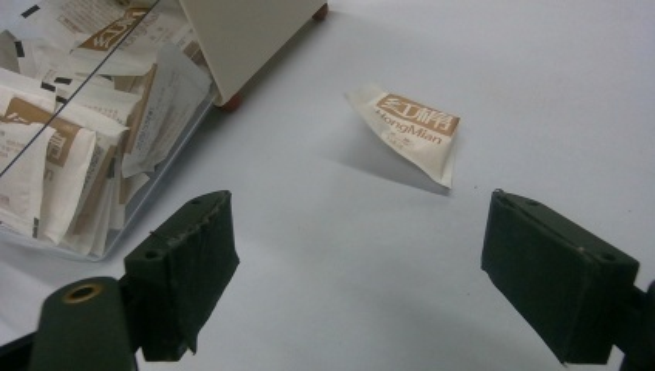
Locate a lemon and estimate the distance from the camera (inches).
I can't spot any lemon.

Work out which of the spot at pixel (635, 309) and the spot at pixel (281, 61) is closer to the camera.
The spot at pixel (635, 309).

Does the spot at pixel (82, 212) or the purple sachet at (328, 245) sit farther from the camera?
I can't answer that: there isn't a purple sachet in the photo.

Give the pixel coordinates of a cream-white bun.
The camera can't see the cream-white bun from here.

